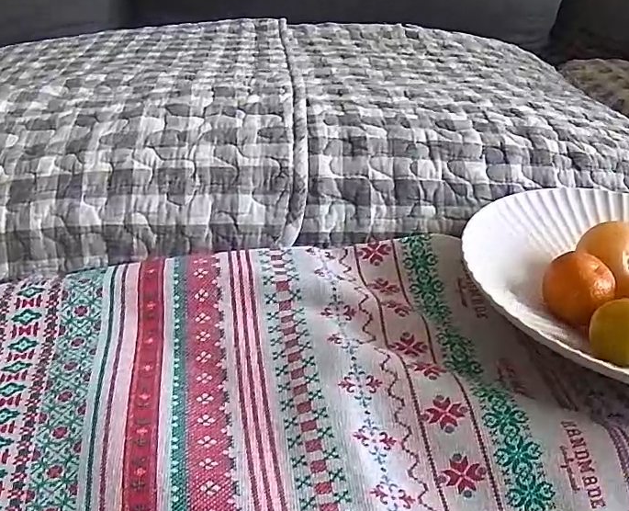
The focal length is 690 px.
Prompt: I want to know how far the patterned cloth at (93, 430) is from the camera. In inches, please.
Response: Roughly 10.5 in.

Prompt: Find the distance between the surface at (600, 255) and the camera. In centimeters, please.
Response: It's 33.9 cm away.

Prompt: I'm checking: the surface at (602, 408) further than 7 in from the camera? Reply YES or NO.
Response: YES

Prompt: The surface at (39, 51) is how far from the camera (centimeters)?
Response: Roughly 71.4 cm from the viewpoint.

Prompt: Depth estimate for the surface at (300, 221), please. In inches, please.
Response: Approximately 15.5 in.

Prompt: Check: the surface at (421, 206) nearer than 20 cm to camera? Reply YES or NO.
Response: NO

